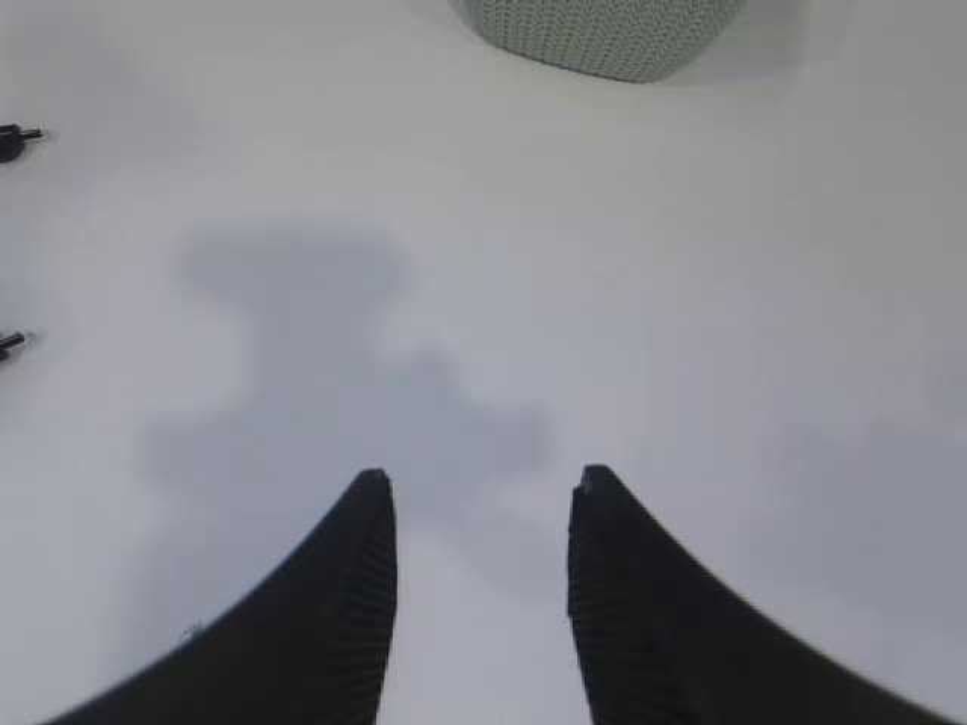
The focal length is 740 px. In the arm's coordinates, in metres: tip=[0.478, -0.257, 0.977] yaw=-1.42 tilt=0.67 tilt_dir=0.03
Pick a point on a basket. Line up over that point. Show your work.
Basket: at (605, 30)
Spot straight below the gripper: (428, 505)
Offset right in the image ≈ 0.081 m
Offset up in the image ≈ 0.215 m
Image right, in the arm's axes = (cos(yaw), sin(yaw)) = (cos(-1.42), sin(-1.42)) = (0.150, -0.989)
Image up, in the arm's axes = (-sin(yaw), cos(yaw)) = (0.989, 0.150)
Move = offset right × image right + offset up × image up = 0.081 × (0.150, -0.989) + 0.215 × (0.989, 0.150) = (0.225, -0.048) m
Target = tip + move = (0.478, -0.257) + (0.225, -0.048) = (0.703, -0.305) m
Length of the move = √(0.225² + (-0.048)²) = 0.230 m
Lined up before the move (within 0.02 m)? 0.230 ≥ 0.02, so no
